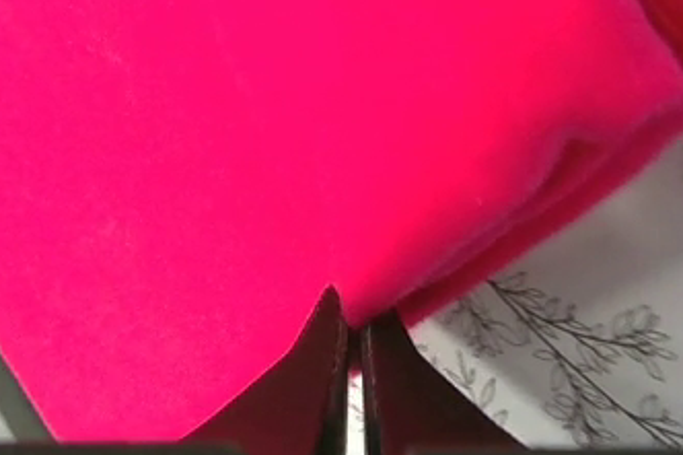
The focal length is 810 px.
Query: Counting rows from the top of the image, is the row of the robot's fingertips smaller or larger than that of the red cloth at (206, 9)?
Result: larger
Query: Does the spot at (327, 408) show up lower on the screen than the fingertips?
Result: yes
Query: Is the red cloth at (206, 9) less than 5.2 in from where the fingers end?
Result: yes
